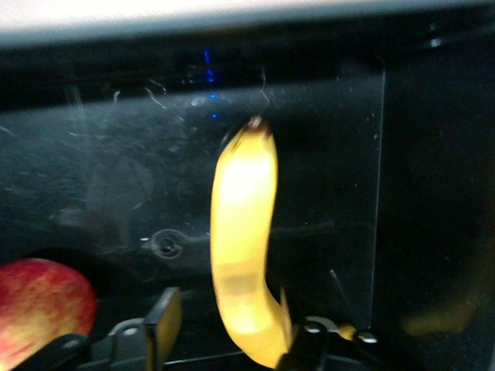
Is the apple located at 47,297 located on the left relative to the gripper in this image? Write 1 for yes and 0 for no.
1

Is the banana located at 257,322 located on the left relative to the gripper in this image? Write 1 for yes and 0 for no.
0

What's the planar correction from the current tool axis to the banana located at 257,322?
right: 1.5 cm; down: 2.7 cm

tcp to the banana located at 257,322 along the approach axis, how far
about 2.7 cm

